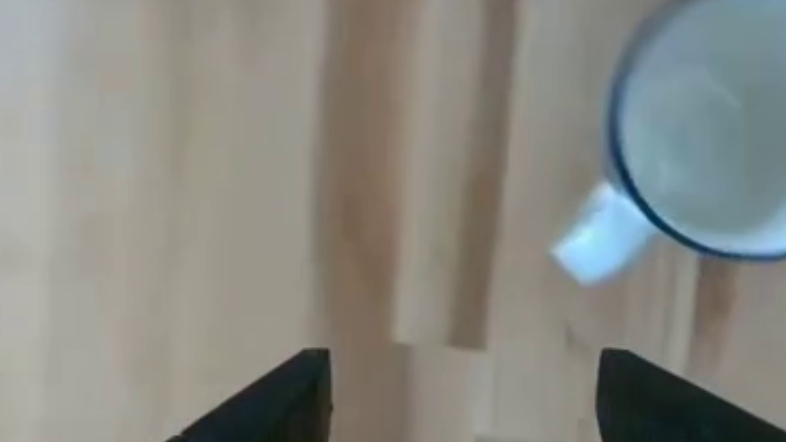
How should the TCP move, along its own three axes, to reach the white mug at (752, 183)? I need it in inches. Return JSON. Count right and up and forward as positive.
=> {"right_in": 3.8, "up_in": 0.2, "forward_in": 4.6}
